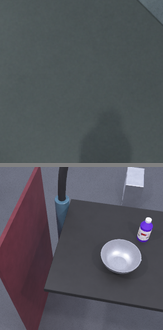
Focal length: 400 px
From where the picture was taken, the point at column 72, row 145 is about 20.7 inches away.
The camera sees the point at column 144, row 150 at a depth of 20.7 inches.
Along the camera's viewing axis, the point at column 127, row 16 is 19.9 inches out.
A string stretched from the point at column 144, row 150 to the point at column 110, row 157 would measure 1.8 inches.
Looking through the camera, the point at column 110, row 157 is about 20.8 inches away.
